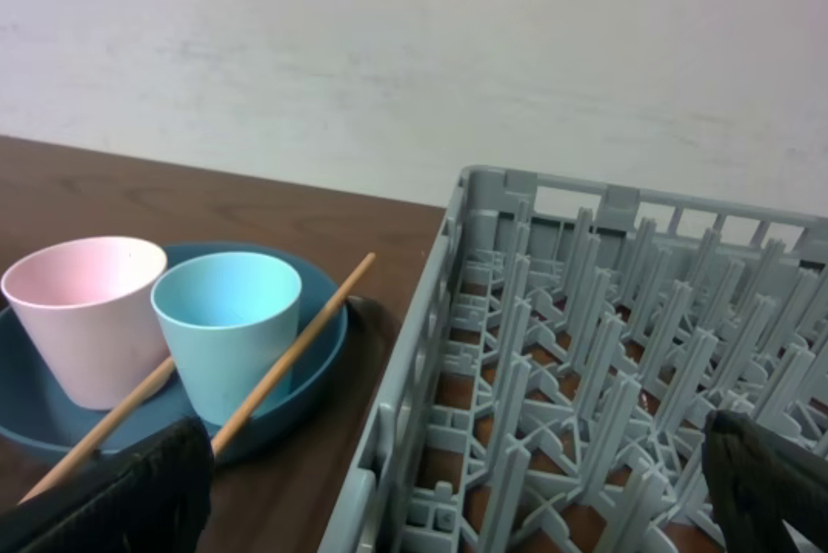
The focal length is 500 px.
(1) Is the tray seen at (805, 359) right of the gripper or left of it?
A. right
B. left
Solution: A.
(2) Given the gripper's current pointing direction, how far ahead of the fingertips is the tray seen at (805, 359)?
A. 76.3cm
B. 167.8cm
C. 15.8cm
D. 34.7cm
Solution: C.
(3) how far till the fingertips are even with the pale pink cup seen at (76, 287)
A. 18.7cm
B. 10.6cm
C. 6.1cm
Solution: A.
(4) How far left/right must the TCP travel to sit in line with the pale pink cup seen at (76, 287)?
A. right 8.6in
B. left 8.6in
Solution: B.
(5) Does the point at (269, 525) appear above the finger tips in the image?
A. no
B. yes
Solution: A.
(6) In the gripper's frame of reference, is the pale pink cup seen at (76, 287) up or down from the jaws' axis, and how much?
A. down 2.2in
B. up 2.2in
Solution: A.
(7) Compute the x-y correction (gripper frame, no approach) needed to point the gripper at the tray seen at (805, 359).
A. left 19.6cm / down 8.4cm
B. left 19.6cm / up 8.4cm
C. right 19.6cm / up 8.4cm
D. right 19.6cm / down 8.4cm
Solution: D.
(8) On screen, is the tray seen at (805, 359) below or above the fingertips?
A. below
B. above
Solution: B.
